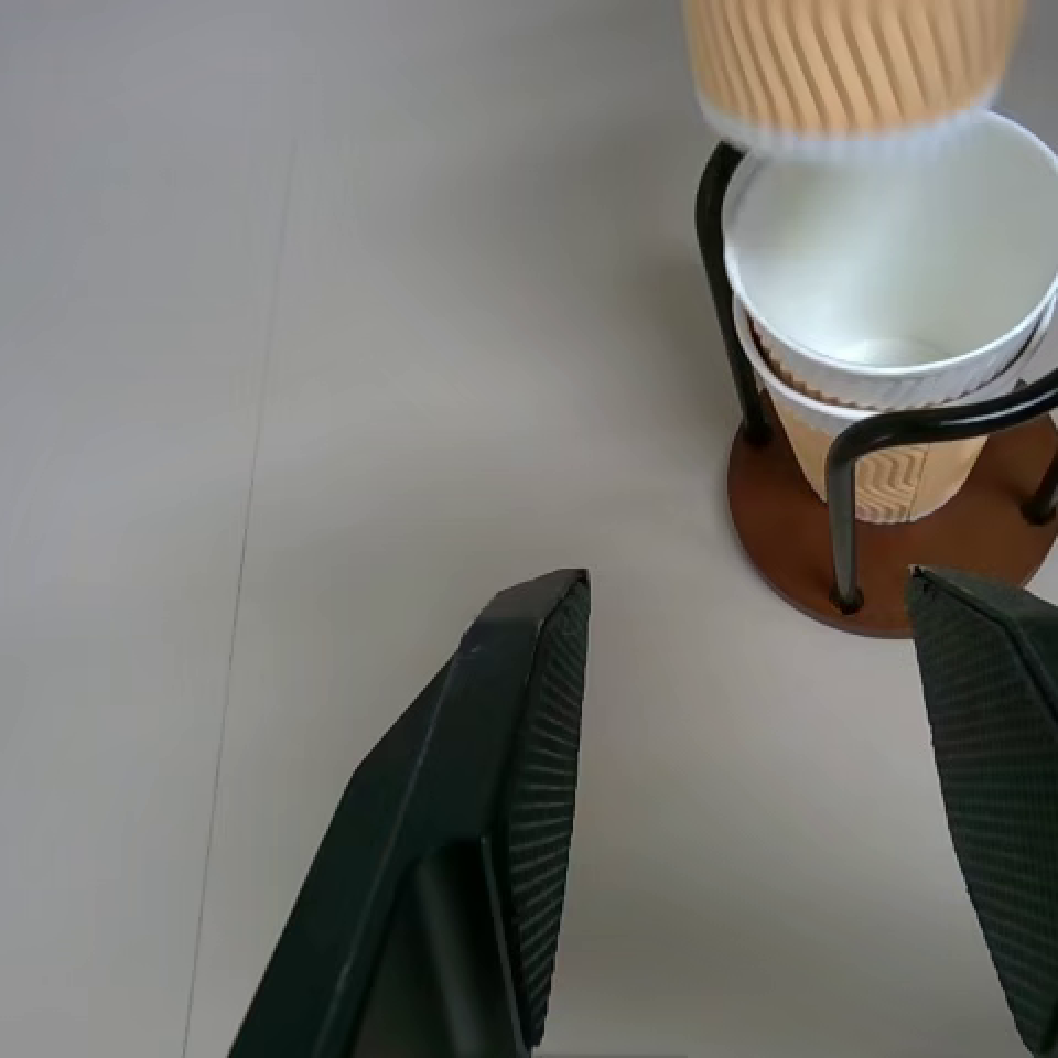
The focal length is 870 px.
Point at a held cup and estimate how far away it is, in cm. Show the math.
Location: (851, 62)
Edge pixels: (695, 82), (999, 82)
Size in pixels = 999 - 695 = 304 px
Physical size ≈ 5.3 cm
Depth = focal length × physical size / size in pixels = 870 × 5.3 / 304 = 15.2 cm
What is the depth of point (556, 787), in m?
0.079
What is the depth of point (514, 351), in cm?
33.5
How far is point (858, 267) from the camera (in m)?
0.239
